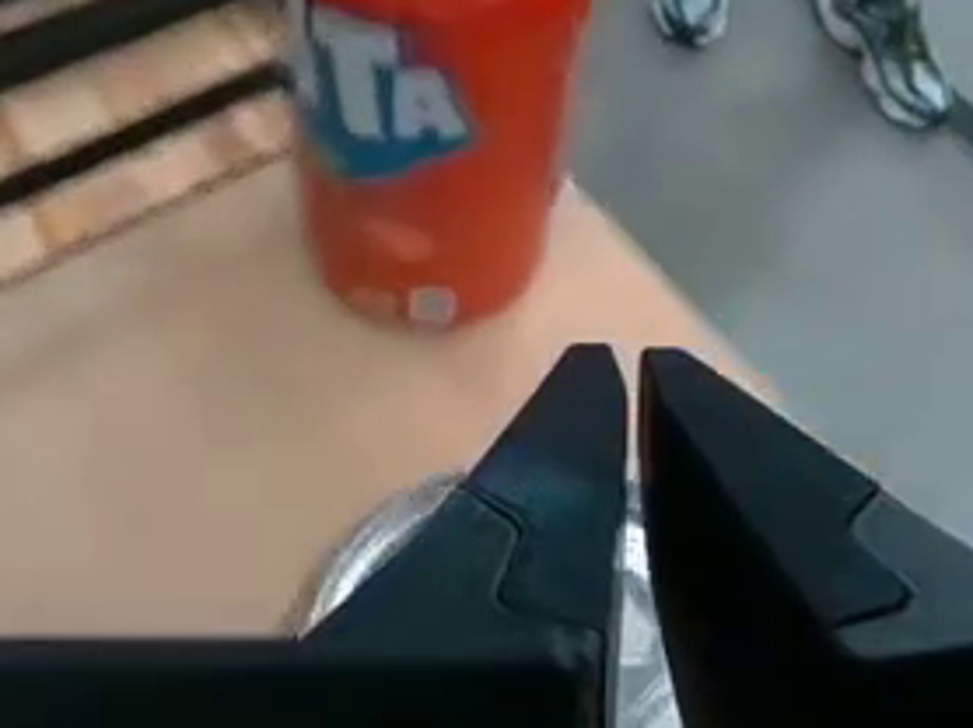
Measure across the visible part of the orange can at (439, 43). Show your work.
True size: about 5.4 cm
Endpoints: (293, 17), (575, 68)
Size in pixels = sqrt((575 - 293)^2 + (68 - 17)^2) = 287 px
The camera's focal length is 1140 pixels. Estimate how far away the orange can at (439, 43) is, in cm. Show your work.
Depth = focal length * true size / size in pixels = 1140 * 5.4 / 287 = 21.4 cm
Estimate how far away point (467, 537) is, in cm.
6.9
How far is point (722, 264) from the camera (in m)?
1.52
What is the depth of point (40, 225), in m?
0.46
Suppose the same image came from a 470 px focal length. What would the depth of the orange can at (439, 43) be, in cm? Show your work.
Depth = focal length * true size / size in pixels = 470 * 5.4 / 287 = 8.8 cm
